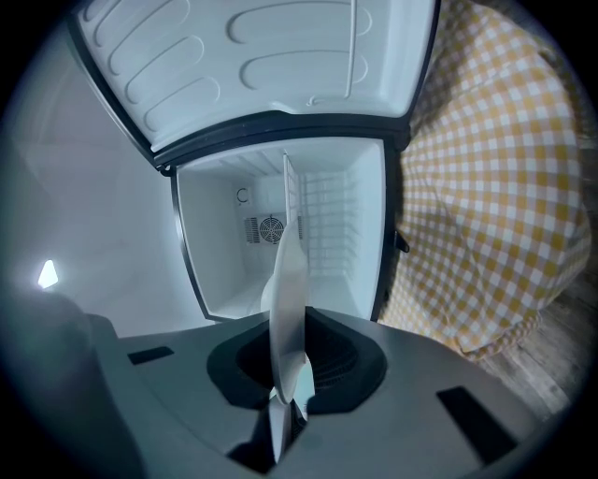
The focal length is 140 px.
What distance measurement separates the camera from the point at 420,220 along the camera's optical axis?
18.3cm

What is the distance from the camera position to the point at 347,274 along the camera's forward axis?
1.493ft

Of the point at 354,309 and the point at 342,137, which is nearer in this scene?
the point at 342,137

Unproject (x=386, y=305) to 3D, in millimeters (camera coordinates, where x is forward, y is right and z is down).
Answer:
(286, 208, 157)

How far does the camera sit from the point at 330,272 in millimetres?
475

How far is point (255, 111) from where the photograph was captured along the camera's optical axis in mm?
138

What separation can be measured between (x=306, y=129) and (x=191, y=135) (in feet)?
0.564

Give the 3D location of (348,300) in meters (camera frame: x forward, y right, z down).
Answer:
(0.347, 0.131, 0.163)

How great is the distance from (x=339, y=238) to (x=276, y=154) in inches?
12.10

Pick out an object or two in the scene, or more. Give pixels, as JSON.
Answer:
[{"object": "plate", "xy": [289, 298]}]

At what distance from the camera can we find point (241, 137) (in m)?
0.175

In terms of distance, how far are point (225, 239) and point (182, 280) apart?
4.386 ft

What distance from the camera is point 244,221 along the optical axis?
17.97 inches

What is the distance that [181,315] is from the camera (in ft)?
4.729

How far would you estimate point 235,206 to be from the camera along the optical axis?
44.4 centimetres

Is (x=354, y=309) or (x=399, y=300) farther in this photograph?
(x=354, y=309)

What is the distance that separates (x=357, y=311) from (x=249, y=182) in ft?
1.561

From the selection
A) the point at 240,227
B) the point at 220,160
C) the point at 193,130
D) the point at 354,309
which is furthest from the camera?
the point at 240,227
